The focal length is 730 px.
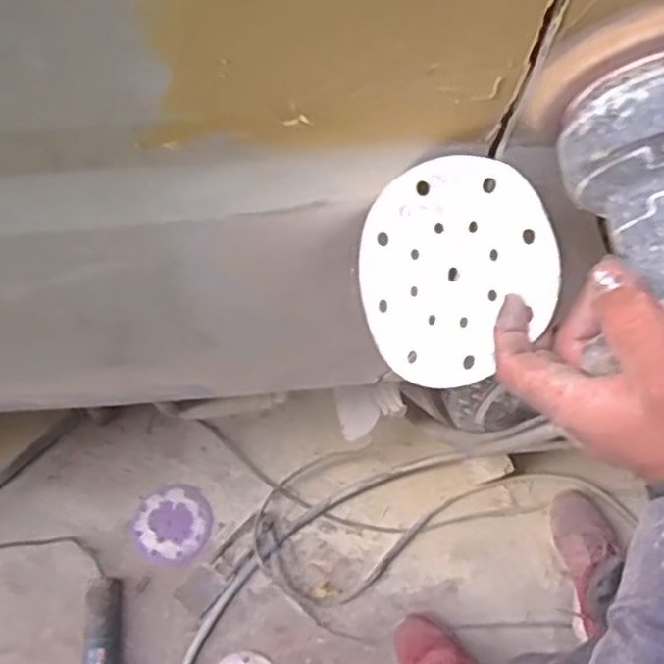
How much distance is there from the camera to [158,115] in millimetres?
399

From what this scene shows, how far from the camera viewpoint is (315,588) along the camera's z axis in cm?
131.8

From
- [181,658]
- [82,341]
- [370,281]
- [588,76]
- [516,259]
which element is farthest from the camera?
[181,658]

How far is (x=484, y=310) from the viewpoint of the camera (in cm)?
44.8

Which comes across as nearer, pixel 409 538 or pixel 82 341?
pixel 82 341

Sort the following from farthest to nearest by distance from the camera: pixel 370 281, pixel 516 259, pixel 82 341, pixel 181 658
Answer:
pixel 181 658
pixel 82 341
pixel 370 281
pixel 516 259

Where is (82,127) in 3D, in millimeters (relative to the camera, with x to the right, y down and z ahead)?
(-136, -111, 402)

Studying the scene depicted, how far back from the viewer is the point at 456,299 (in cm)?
46.5

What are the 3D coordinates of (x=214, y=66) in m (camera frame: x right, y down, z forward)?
(-0.059, -0.132, 0.367)

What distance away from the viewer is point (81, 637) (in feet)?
4.254

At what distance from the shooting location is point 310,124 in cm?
41.5

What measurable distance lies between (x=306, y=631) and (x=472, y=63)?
113.2 centimetres

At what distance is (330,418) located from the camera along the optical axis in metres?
1.373

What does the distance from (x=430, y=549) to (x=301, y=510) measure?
24.6cm

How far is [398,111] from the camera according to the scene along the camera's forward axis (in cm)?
41.8

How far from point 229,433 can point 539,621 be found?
2.167 ft

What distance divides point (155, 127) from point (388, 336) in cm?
20.1

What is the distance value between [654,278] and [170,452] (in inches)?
46.85

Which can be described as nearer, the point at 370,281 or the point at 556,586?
the point at 370,281

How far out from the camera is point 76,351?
0.697 meters

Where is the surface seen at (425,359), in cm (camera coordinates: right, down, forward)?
(6.0, 1.8, 47.3)

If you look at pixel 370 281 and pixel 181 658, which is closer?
pixel 370 281

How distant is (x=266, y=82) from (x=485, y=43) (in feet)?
0.372
